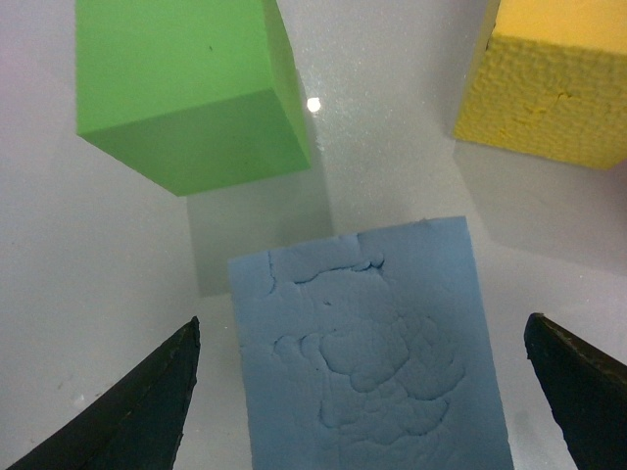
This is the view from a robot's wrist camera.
The spot at (x=192, y=79) lies at roughly 11.3cm from the camera.
The distance separating the spot at (x=192, y=79) and the spot at (x=294, y=452) is roughly 10.3cm.
The segment joining the spot at (x=219, y=154) and the spot at (x=159, y=199) has a length of 5.9cm.
Of the spot at (x=31, y=202) and the spot at (x=294, y=452), the one with the larger depth is the spot at (x=31, y=202).
Looking at the spot at (x=159, y=199) and the spot at (x=219, y=154), the camera sits closer to the spot at (x=219, y=154).
Of the spot at (x=335, y=449) and the spot at (x=24, y=352), the lower depth value goes to the spot at (x=335, y=449).
The real-world distance between the spot at (x=31, y=202) and the spot at (x=24, y=352) is approximately 7.4cm.
